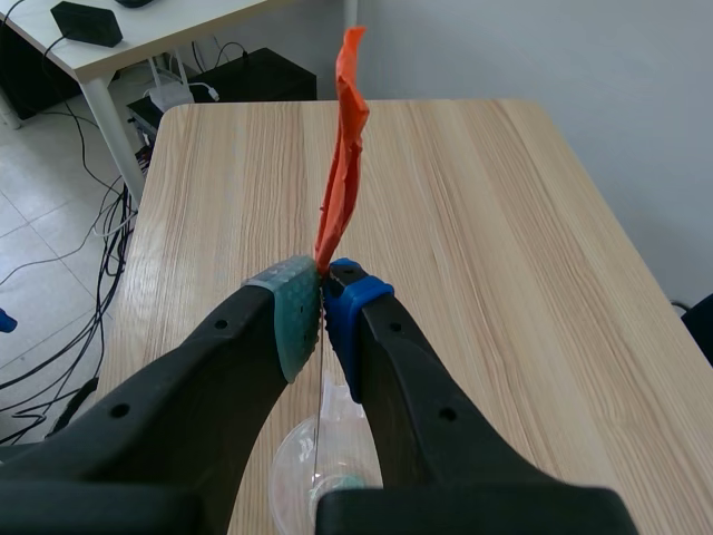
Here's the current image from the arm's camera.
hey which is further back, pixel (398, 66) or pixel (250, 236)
Pixel (398, 66)
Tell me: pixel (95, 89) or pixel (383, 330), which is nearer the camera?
Pixel (383, 330)
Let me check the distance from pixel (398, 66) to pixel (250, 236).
~36.8in
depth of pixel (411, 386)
~2.8in
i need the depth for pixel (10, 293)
~50.3in
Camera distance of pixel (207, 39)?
~50.4in
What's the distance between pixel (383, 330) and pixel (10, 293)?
~62.6in
